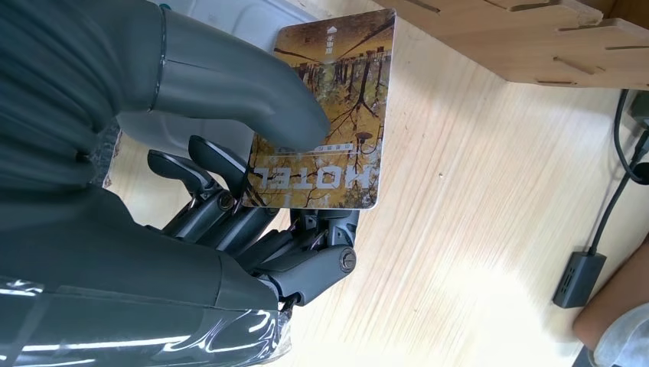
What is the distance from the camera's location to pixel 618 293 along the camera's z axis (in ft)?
1.331

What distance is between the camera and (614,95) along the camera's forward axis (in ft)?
1.008

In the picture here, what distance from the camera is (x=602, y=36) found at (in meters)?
0.136

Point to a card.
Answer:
(334,121)

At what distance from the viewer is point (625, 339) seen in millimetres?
374

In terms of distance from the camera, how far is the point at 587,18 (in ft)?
0.419
